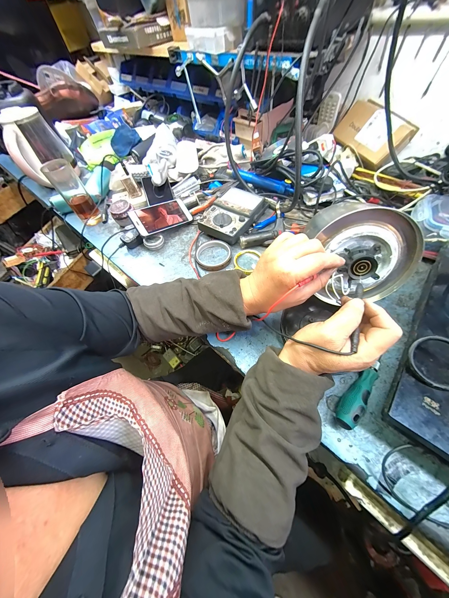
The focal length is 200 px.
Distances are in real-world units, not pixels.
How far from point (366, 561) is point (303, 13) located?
1.604 meters

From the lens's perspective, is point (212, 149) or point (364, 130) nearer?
point (364, 130)

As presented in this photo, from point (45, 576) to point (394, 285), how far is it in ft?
1.570

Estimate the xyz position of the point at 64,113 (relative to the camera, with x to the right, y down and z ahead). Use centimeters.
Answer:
(-72.7, -84.5, 90.9)

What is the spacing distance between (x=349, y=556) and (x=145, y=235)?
1.350 meters

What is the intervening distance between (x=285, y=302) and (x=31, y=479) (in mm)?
297

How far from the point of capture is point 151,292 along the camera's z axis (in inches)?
13.68

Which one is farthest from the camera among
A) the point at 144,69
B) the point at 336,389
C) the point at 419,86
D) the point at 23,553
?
the point at 144,69

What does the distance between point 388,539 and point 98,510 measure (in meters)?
1.070

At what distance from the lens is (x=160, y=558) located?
0.170m

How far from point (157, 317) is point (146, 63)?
1.146 meters

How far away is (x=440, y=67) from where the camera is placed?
1.551 feet

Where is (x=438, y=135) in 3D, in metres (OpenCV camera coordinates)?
(0.587, -0.449, 0.549)

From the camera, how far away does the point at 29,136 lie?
65.3 centimetres

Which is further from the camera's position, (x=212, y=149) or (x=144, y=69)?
(x=144, y=69)

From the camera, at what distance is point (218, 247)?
51.0cm

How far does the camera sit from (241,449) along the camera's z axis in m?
0.262

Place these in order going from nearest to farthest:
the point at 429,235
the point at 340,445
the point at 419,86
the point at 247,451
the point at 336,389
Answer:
the point at 247,451 → the point at 340,445 → the point at 336,389 → the point at 429,235 → the point at 419,86

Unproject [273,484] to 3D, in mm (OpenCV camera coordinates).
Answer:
(58, 220, 237)

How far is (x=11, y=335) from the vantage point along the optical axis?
0.191 m

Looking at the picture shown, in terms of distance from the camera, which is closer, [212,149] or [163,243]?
[163,243]

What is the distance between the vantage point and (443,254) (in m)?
0.387

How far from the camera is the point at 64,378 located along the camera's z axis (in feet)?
0.676
